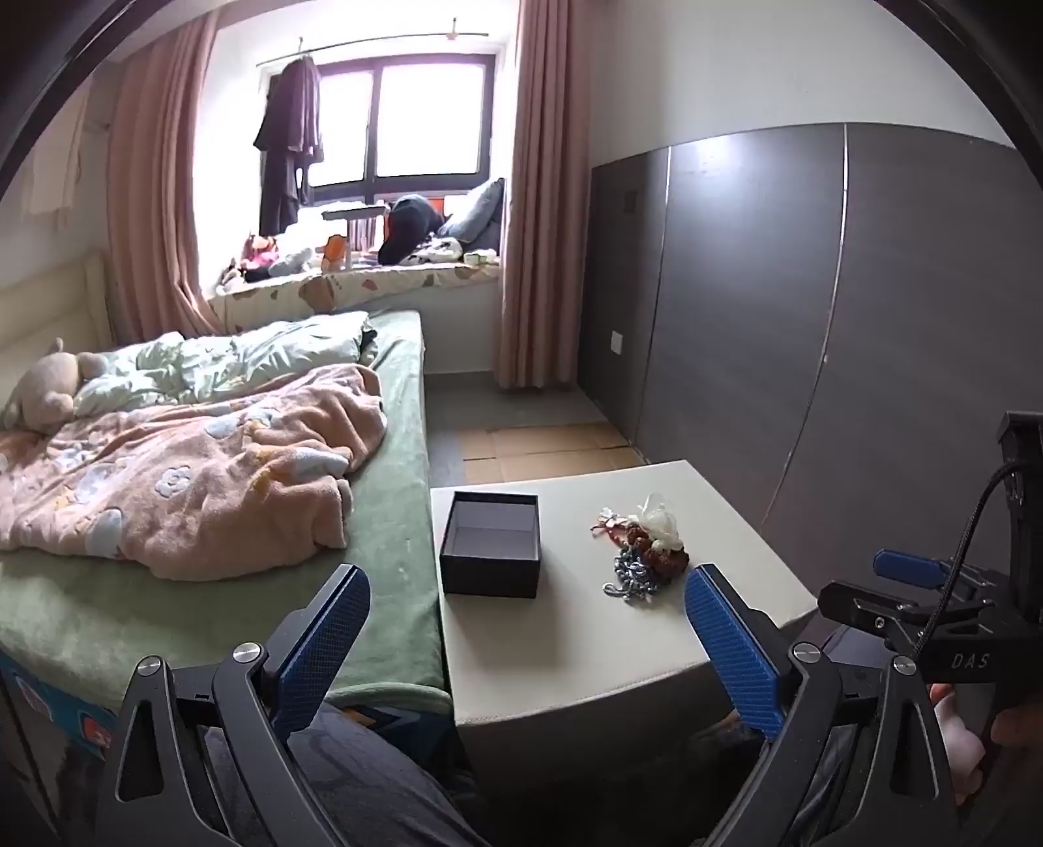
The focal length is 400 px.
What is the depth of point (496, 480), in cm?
138.1
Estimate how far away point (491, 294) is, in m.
1.846
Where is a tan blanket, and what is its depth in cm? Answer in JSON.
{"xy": [236, 487], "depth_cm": 41.0}
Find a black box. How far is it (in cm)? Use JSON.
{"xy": [490, 545], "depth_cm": 43.5}
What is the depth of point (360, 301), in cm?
170.3
